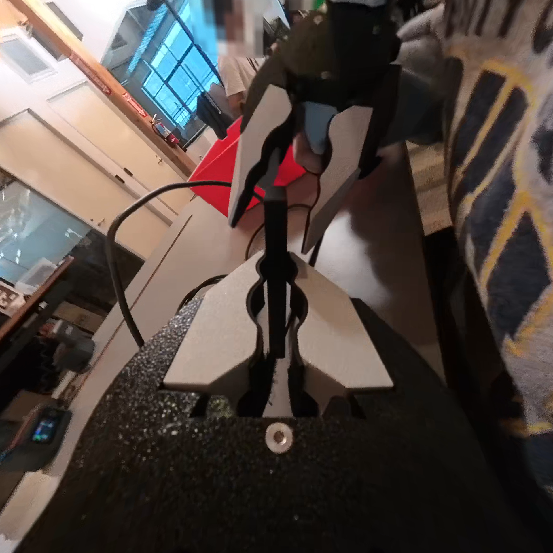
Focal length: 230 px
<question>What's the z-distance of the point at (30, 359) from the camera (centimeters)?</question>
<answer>About 128.8 centimeters.</answer>
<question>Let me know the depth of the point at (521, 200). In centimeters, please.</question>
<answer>About 8.1 centimeters.</answer>
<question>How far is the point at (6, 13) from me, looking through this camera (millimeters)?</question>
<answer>About 3134 millimeters.</answer>
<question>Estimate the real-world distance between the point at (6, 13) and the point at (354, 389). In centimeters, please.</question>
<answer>About 597.4 centimeters.</answer>
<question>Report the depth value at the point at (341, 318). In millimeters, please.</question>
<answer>About 86 millimeters.</answer>
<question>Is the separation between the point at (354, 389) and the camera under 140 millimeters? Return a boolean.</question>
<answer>True</answer>
